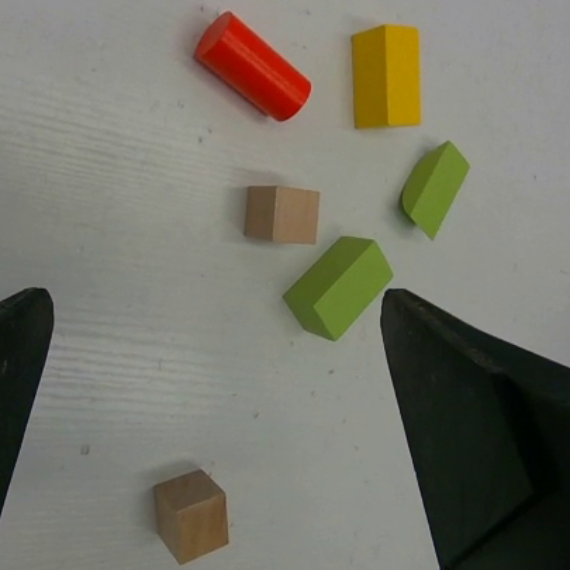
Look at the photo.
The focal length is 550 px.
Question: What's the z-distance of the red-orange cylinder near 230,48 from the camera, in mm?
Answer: 229

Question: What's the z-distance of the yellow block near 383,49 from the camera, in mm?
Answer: 273

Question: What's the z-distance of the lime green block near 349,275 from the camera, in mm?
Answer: 268

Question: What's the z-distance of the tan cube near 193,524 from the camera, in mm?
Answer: 232

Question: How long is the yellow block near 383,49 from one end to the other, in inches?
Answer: 1.9

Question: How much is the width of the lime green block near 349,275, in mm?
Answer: 34

